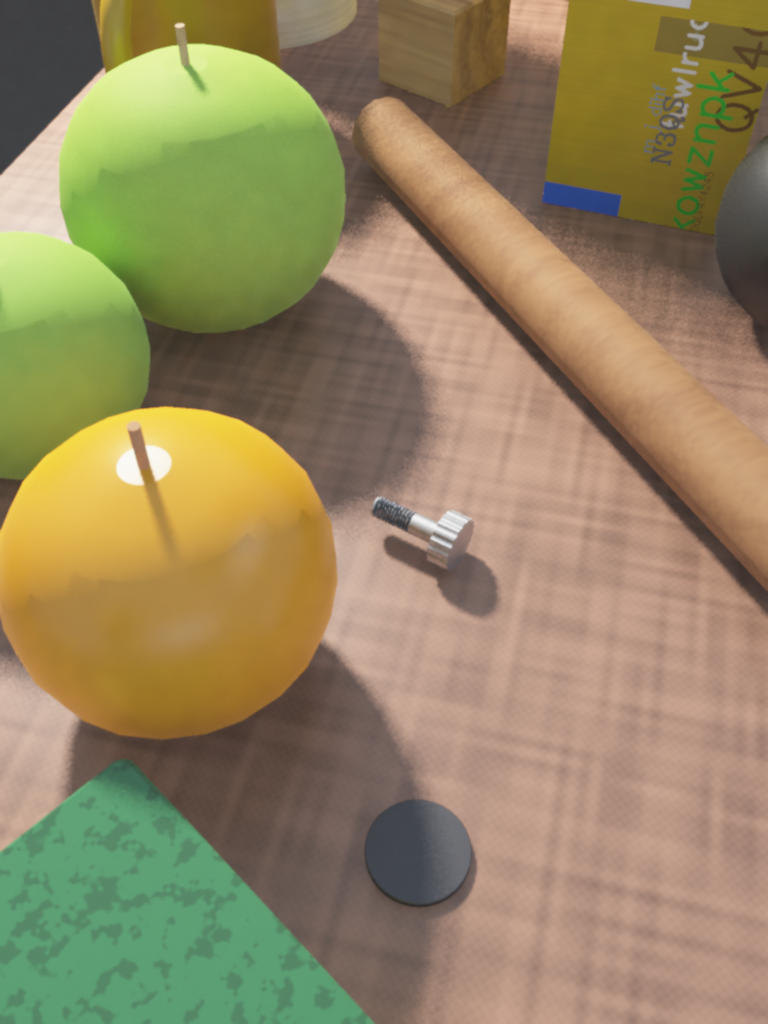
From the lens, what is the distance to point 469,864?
199mm

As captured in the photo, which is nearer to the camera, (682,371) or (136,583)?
(136,583)

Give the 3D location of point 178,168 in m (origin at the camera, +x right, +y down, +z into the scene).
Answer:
(-0.053, -0.089, 0.256)

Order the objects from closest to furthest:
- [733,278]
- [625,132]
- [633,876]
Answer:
[633,876]
[733,278]
[625,132]

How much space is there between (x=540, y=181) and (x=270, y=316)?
0.455 ft

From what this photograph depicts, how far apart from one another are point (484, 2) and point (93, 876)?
360 millimetres

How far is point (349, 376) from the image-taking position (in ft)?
0.985

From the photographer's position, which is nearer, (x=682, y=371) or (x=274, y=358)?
(x=682, y=371)

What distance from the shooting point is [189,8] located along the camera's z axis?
1.134 feet

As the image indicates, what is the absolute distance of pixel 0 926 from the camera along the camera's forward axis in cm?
16.1

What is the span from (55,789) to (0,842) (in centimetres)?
1.5

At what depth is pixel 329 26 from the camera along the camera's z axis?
45.4 cm

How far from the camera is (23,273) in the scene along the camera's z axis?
23.6 centimetres

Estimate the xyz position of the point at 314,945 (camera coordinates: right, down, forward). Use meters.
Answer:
(-0.013, 0.084, 0.191)

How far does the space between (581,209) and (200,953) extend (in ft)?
0.949

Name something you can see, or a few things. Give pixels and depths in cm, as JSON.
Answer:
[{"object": "coin", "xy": [418, 853], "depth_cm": 20.0}]

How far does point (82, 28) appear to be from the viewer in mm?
2525

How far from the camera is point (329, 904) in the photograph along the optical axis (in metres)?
0.196
